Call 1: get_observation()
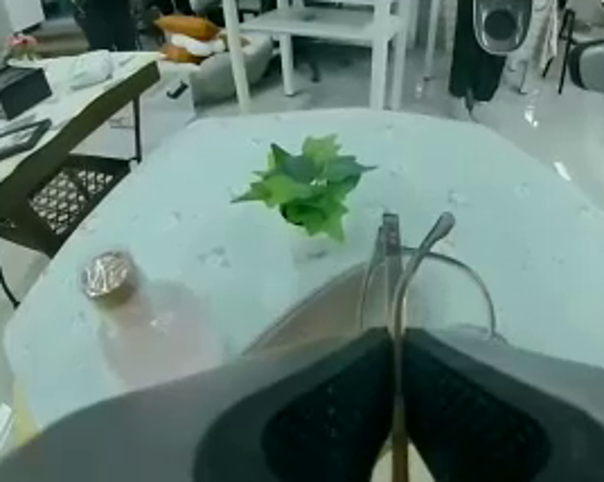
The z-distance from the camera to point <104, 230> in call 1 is 35.3cm.
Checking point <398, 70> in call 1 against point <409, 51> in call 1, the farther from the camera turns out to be point <409, 51> in call 1.
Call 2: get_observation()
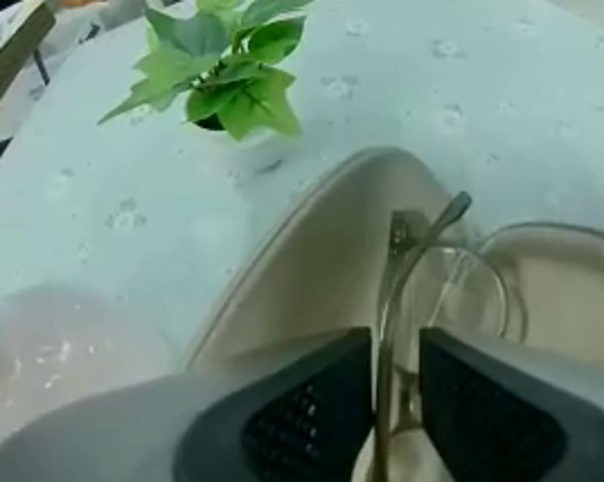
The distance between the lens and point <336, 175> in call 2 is 11.1cm.
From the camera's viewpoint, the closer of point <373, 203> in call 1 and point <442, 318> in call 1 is point <442, 318> in call 1.
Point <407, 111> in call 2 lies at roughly 19.4cm from the camera.
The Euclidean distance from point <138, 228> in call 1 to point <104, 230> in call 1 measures 4.0cm.
